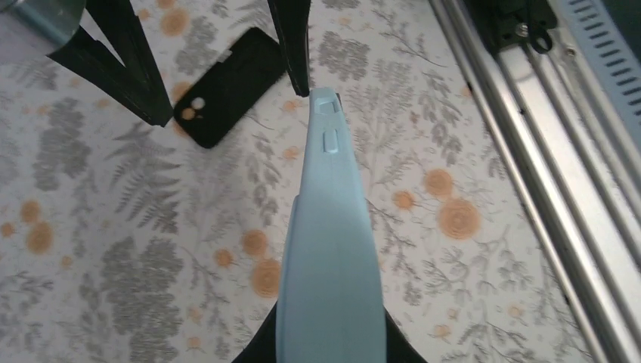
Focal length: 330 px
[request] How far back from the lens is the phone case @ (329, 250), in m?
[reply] 0.062 m
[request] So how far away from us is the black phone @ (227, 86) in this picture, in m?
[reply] 0.396 m
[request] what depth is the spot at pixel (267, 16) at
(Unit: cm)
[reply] 40.9 cm
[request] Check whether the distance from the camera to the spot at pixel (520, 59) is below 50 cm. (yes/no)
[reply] yes
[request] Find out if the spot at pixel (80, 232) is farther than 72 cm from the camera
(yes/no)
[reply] no
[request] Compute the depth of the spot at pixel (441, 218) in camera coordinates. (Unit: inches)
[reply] 12.8 in
